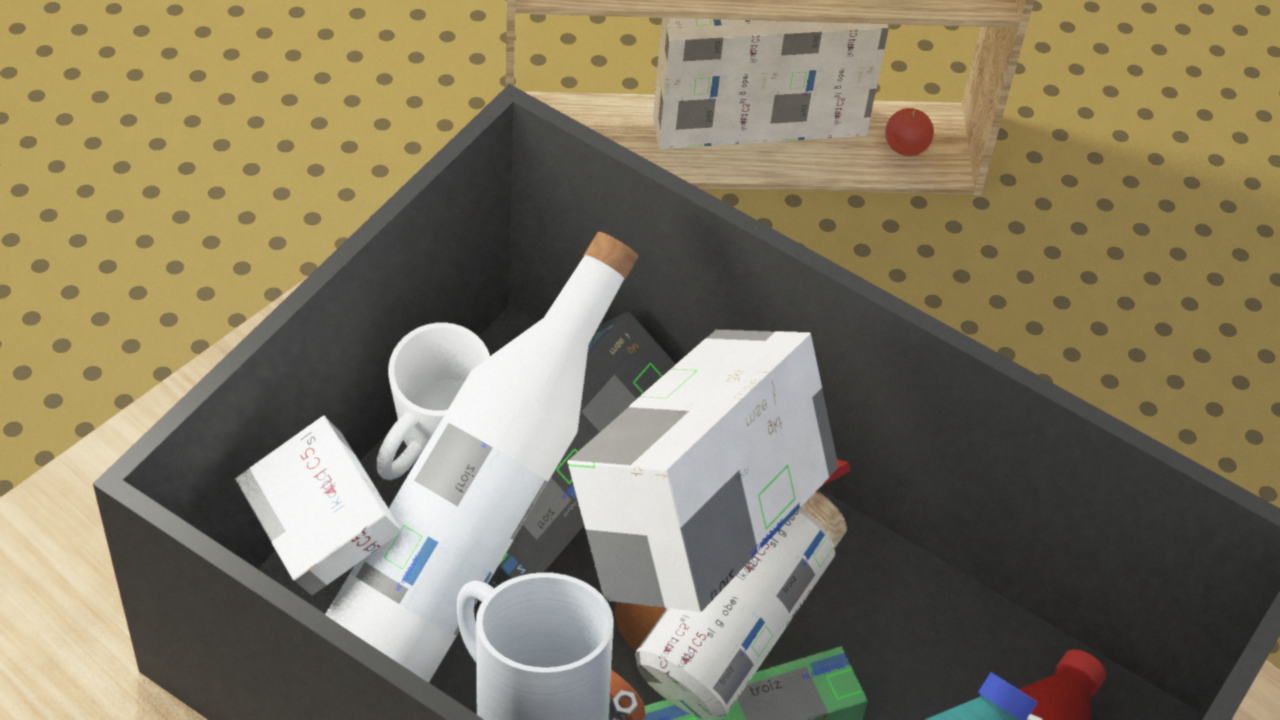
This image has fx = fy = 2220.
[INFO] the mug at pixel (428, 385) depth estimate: 1.5 m.
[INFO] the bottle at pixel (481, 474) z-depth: 1.3 m.
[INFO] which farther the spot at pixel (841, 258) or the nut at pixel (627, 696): The spot at pixel (841, 258).
